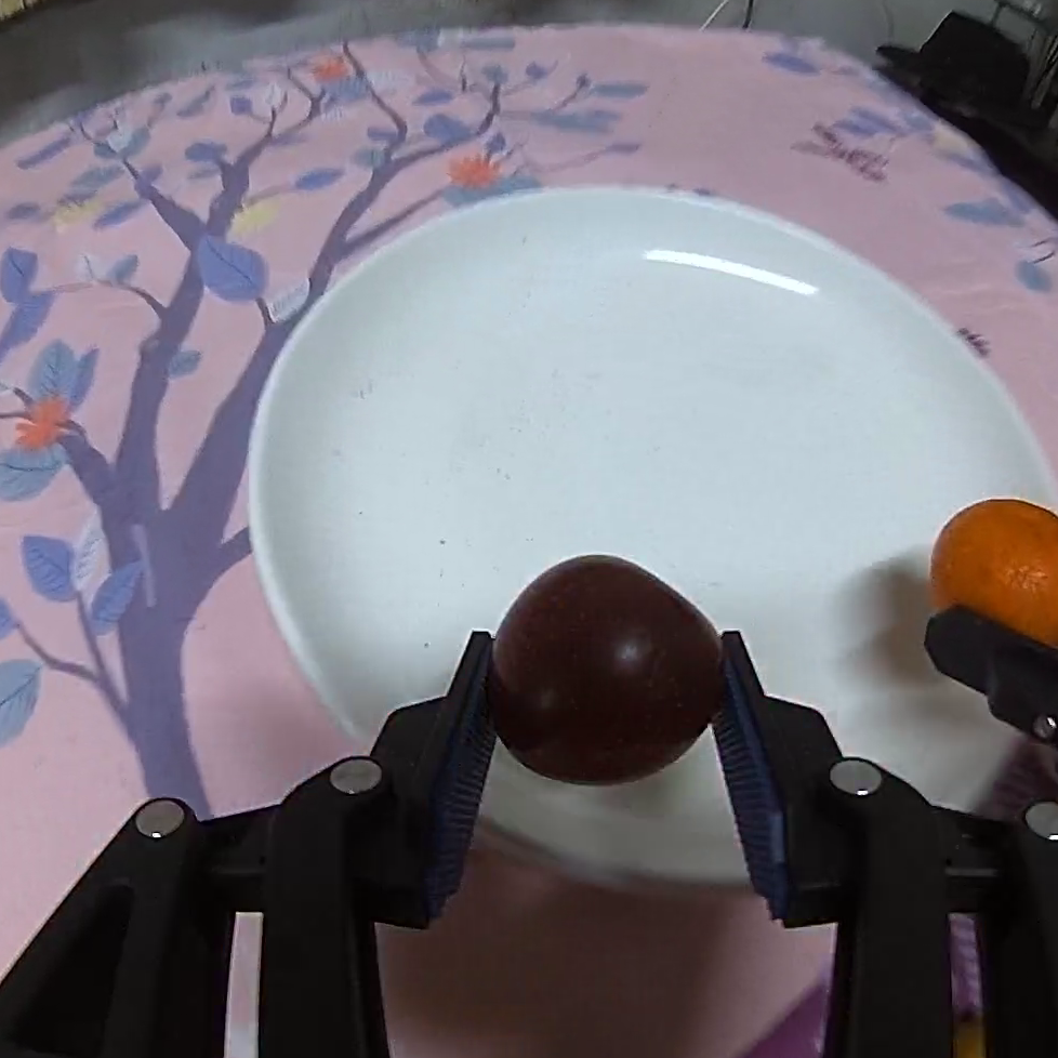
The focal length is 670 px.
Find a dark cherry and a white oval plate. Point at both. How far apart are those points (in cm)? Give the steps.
Dark cherry: pixel (603, 686), depth ≈ 9.6 cm
White oval plate: pixel (687, 388), depth ≈ 23.4 cm
Offset in the image plane ≈ 7.1 cm
Depth offset = 23.4 − 9.6 = 13.8 cm
Total distance = √(offset in the image plane² + depth offset²) = √(7.1² + 13.8²) = 15.5 cm
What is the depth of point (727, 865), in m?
0.120
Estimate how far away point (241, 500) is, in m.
0.183
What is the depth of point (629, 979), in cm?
12.6
